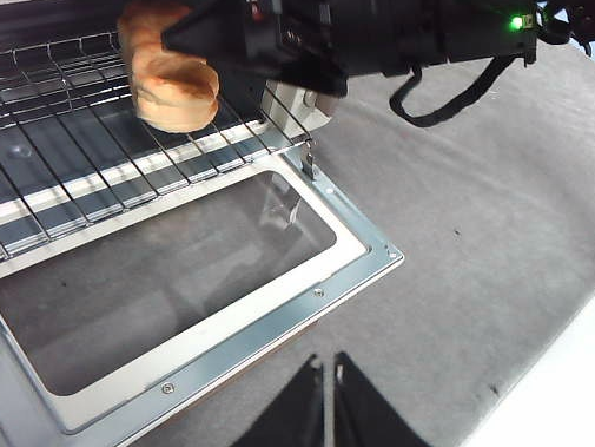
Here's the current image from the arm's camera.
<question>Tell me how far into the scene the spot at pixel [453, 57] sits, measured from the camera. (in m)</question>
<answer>0.291 m from the camera.</answer>
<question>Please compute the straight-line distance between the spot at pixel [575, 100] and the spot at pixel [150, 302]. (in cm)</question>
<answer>Around 66.1 cm, point to point.</answer>
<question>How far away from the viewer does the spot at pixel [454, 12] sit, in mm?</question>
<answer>Approximately 274 mm.</answer>
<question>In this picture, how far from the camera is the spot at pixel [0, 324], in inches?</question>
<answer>Its depth is about 12.3 in.</answer>
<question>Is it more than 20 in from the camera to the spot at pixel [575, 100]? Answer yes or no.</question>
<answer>yes</answer>
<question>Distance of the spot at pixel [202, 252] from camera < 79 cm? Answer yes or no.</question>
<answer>yes</answer>
